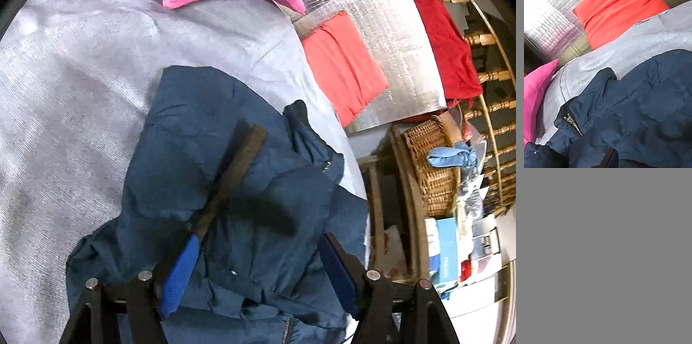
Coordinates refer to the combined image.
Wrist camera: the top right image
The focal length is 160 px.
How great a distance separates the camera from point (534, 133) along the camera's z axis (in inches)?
21.79

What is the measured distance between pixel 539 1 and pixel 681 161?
1.03 meters

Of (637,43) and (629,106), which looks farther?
(637,43)

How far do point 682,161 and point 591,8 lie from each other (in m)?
0.80

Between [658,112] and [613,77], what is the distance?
0.17 m

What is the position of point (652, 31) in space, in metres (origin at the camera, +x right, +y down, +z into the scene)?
(0.121, -0.159, 0.440)

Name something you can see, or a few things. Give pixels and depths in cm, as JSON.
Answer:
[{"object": "jacket", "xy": [675, 89], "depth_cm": 18.1}]

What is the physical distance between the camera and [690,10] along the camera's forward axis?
40.1cm

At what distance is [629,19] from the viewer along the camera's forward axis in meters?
0.63

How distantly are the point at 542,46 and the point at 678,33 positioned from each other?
0.93 meters

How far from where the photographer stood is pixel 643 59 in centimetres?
35.3

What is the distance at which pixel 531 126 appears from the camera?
0.55 metres

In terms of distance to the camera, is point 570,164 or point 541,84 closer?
point 570,164

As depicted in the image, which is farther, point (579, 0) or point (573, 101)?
point (579, 0)

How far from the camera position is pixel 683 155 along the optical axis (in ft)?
0.41

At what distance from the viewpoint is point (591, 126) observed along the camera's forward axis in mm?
283

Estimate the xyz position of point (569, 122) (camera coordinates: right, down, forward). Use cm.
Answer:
(-8.3, 7.6, 31.7)

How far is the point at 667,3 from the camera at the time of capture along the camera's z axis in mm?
730
